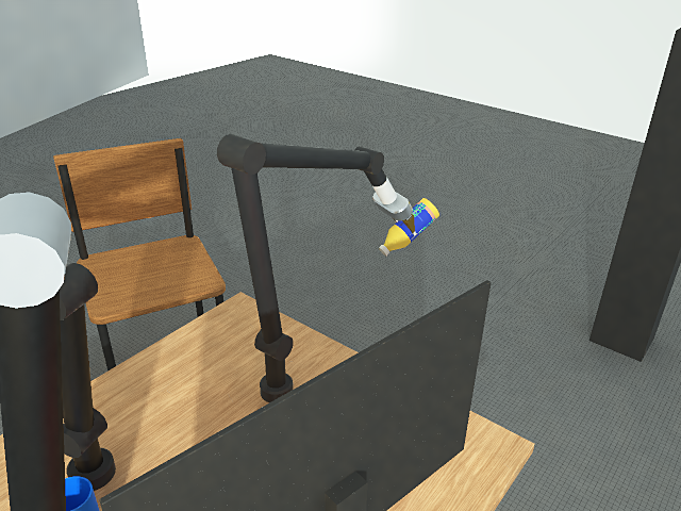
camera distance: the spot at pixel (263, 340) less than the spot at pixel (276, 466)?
No
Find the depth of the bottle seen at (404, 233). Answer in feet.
5.3 ft
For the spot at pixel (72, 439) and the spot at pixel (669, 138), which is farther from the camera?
The spot at pixel (669, 138)
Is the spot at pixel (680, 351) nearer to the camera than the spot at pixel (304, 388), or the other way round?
The spot at pixel (304, 388)
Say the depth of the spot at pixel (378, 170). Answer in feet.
4.9 ft
